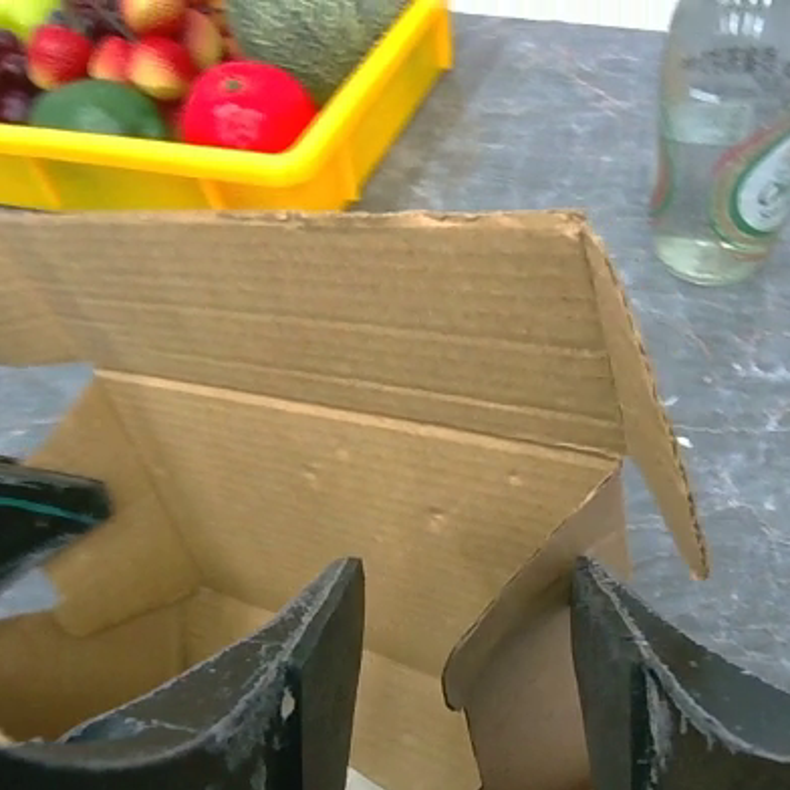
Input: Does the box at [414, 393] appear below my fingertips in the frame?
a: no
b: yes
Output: a: no
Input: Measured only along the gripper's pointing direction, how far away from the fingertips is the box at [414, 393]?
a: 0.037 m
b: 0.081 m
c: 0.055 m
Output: a: 0.037 m
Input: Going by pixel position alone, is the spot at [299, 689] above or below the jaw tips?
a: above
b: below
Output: b: below
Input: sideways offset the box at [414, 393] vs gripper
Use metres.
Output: 0.010 m left
